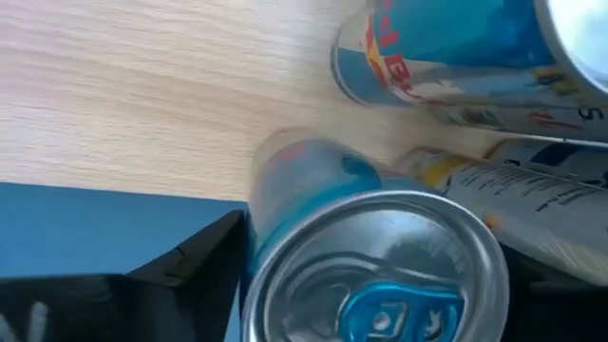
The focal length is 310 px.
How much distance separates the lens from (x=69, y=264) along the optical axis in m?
0.206

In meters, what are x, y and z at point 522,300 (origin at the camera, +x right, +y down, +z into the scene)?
(0.044, 0.026, 0.062)

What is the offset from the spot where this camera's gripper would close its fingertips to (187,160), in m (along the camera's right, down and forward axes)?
(-0.073, -0.025, 0.052)

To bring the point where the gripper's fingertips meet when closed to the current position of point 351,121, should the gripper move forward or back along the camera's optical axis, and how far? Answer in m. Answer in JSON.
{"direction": "forward", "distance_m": 0.068}

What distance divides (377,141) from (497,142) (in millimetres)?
81

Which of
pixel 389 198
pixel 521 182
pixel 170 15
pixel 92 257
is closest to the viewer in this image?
pixel 389 198

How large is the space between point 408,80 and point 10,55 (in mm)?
176

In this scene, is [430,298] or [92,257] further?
[92,257]

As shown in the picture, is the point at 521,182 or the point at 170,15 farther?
the point at 170,15

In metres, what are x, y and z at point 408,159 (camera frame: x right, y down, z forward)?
(0.062, -0.008, 0.188)

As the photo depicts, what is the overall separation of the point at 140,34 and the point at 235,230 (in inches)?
4.76

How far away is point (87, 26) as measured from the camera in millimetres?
145

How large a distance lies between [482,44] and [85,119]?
16.9 centimetres

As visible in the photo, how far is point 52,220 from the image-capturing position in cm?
19.3

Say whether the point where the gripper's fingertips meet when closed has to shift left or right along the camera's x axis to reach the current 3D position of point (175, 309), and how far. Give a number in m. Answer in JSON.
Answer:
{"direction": "left", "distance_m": 0.035}

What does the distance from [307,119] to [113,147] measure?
0.100 meters

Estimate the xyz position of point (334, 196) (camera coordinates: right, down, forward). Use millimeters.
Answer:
(6, 5, 69)

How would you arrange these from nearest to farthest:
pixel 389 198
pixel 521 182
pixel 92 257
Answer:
pixel 389 198 < pixel 521 182 < pixel 92 257

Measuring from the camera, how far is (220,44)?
157 mm

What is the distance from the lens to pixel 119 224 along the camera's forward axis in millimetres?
200

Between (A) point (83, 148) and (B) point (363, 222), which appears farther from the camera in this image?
(A) point (83, 148)

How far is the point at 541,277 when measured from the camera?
2.46 inches

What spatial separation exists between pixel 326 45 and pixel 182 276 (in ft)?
0.472

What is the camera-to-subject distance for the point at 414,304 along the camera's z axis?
6.9 cm

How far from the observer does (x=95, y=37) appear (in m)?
0.146

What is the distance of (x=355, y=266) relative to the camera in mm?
69

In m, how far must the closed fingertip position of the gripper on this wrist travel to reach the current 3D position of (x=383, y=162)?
0.087
